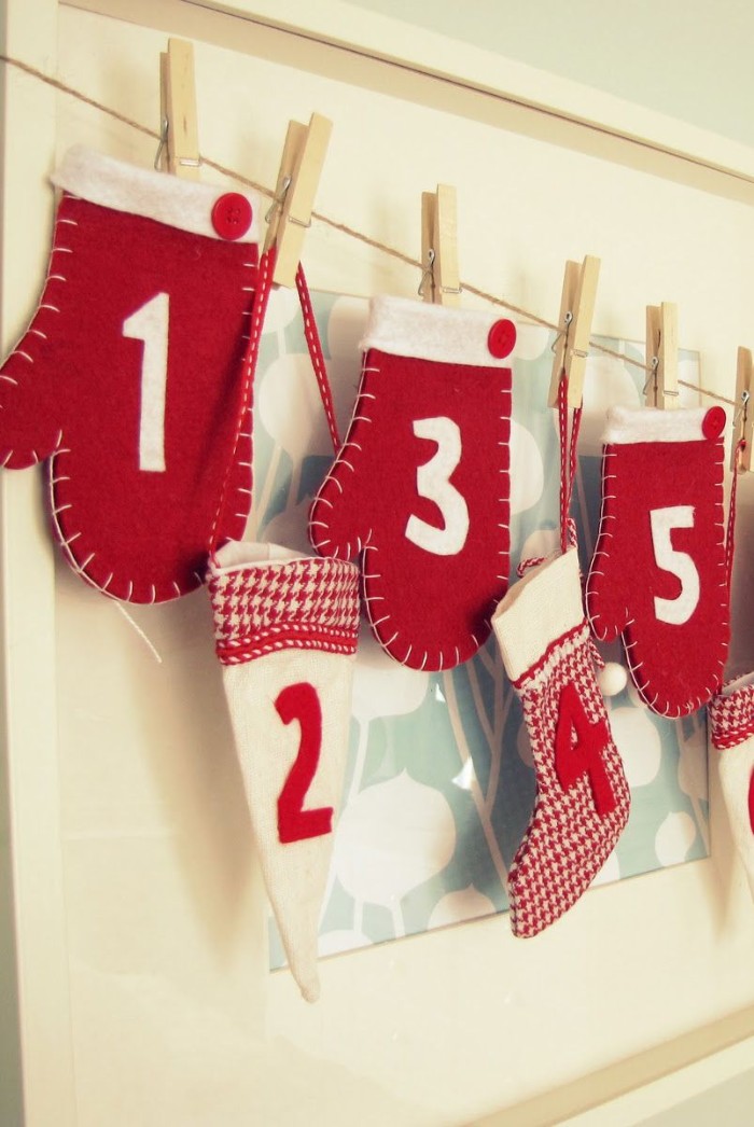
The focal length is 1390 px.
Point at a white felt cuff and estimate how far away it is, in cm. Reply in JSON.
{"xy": [147, 193], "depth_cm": 54.9}
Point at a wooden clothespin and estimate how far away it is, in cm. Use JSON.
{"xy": [296, 193], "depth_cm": 57.8}
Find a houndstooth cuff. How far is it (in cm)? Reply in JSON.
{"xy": [283, 607], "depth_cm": 55.7}
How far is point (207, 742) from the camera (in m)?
0.591
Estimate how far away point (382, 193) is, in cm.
65.6
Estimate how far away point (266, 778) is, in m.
0.556
